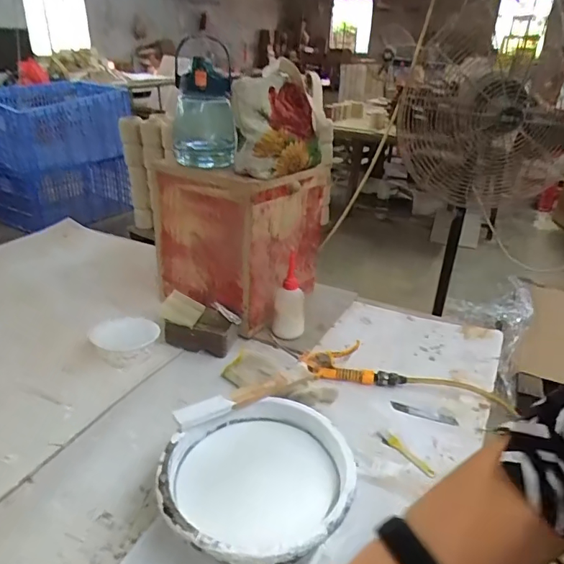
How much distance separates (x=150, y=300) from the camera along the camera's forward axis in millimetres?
1101

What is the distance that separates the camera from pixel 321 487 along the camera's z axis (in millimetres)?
561

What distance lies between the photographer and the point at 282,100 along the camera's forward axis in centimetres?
82.3

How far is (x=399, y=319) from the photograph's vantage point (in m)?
1.028

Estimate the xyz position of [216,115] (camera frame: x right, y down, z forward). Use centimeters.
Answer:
(-12.4, -31.4, 88.9)

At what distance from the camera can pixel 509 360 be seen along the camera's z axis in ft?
6.098

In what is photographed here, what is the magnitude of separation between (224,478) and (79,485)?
19.6cm

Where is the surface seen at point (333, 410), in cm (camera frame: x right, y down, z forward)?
(8.1, 20.2, 74.1)

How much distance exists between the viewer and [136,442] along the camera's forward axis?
68.1 centimetres

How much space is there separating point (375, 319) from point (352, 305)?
0.266 ft

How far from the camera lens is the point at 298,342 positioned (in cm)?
93.6

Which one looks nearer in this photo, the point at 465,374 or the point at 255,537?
the point at 255,537

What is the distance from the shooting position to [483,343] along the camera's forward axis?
93.7 centimetres

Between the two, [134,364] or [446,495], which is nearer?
[446,495]

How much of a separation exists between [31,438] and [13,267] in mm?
557

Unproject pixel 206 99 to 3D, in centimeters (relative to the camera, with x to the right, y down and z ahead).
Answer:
(-13.8, -33.5, 86.6)

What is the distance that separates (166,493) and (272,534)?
0.415ft

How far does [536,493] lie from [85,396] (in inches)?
25.94

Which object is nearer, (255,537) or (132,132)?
(255,537)

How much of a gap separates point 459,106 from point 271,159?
653 mm

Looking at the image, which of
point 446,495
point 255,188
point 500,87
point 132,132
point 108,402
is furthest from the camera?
point 132,132

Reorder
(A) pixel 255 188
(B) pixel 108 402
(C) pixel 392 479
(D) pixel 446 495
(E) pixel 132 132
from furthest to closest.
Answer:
(E) pixel 132 132
(A) pixel 255 188
(B) pixel 108 402
(C) pixel 392 479
(D) pixel 446 495

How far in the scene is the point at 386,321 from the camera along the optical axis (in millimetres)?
1017
